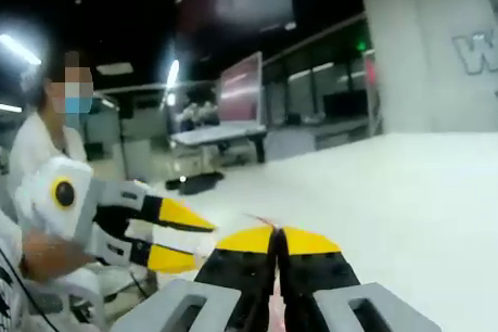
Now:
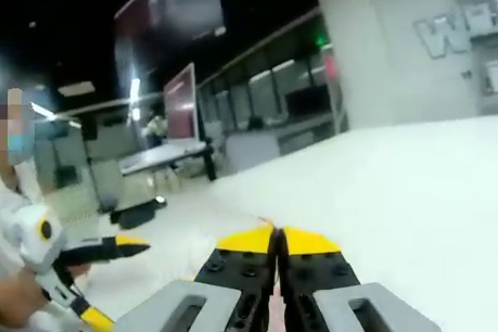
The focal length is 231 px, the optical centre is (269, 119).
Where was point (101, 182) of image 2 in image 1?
[131, 160]
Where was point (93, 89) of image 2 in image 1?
[131, 71]
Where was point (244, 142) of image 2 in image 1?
[281, 137]
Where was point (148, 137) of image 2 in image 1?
[182, 122]
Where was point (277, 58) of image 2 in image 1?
[318, 58]
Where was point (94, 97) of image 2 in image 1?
[132, 78]
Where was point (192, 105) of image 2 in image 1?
[256, 90]
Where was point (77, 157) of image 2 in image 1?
[108, 135]
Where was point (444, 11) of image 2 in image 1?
[483, 28]
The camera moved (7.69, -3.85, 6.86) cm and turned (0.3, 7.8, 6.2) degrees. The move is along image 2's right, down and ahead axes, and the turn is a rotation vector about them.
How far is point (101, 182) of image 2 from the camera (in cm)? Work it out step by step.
Same point in image 1: (131, 160)
Lens distortion: too large to triangulate
Depth ≈ 290.7 cm
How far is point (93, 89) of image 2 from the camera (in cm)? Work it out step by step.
Same point in image 1: (131, 71)
Lens distortion: too large to triangulate
Depth ≈ 350.1 cm
